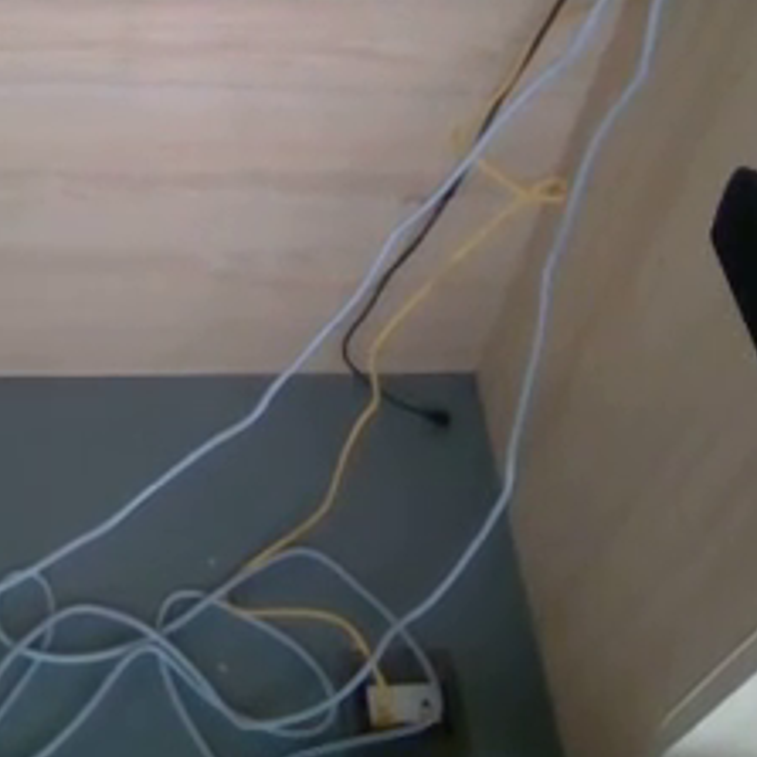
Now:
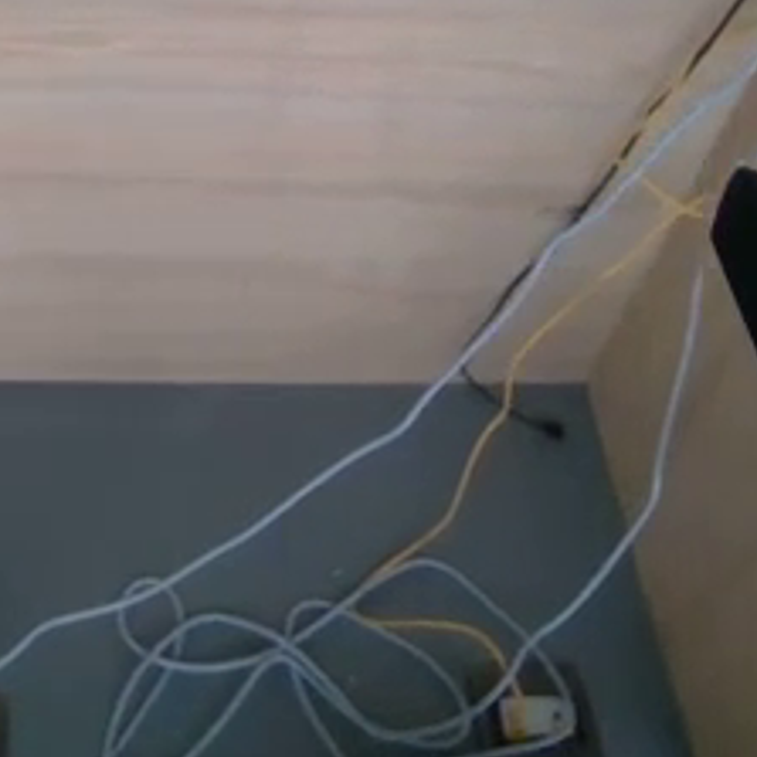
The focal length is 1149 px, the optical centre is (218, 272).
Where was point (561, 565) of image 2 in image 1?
[439, 553]
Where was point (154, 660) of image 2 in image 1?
[21, 651]
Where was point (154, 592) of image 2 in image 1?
[19, 581]
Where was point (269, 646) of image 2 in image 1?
[138, 637]
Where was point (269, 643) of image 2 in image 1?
[138, 633]
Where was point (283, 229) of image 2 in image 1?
[147, 219]
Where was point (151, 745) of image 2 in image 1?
[13, 736]
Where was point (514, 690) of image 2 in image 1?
[376, 677]
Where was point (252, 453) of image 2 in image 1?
[134, 444]
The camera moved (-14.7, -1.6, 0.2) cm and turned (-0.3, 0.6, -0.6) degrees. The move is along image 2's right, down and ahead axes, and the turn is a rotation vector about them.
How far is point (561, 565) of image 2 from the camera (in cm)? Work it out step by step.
In image 1: (439, 553)
Lens distortion: small
Corrected for the turn = (439, 553) rotated by (0.3, -0.6, 0.6) degrees = (423, 548)
Shift in x = 423 - 561 = -138 px
Pixels from centre = 423 - 218 = 205 px
Depth = (focal length · move right - pixels from centre · move ahead) / shift = (1149 · (-14.7) - 205 · 0.2) / (-138) = (-16890.3 - 41) / (-138) = -16931.3 / (-138) = 122.7 cm
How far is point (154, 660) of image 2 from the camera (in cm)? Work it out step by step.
In image 1: (21, 651)
Lens distortion: small
Corrected for the turn = (21, 651) rotated by (0.3, -0.6, 0.6) degrees = (5, 643)
Shift in x = 5 - 154 = -149 px
Pixels from centre = 5 - 218 = -213 px
Depth = (focal length · move right - pixels from centre · move ahead) / shift = (1149 · (-14.7) - (-213) · 0.2) / (-149) = (-16890.3 - (-42.6)) / (-149) = -16847.7 / (-149) = 113.1 cm
